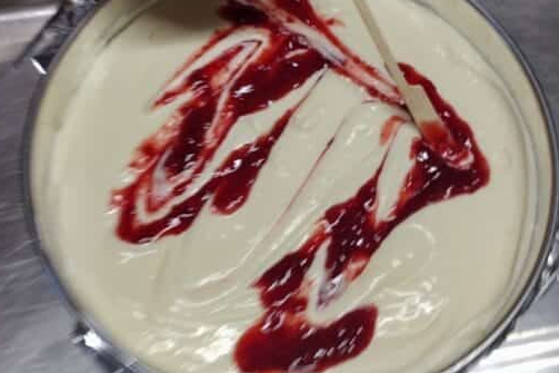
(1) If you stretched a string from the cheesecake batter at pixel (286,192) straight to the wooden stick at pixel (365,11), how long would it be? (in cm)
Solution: 8.6
